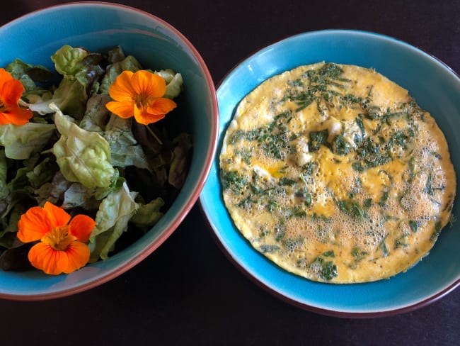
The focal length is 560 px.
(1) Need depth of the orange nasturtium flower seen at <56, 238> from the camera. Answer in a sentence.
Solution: From the viewpoint of this photo, the orange nasturtium flower seen at <56, 238> is 37.1 centimetres away.
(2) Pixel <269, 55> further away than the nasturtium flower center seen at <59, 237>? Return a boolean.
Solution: True
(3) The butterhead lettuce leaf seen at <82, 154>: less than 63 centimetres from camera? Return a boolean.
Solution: True
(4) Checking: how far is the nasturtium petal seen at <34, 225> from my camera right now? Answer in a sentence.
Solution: In camera coordinates, the nasturtium petal seen at <34, 225> has a depth of 36.3 centimetres.
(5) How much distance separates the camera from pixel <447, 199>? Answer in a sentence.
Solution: The z-distance from the camera to pixel <447, 199> is 49.4 centimetres.
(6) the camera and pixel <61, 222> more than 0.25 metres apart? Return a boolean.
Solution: True
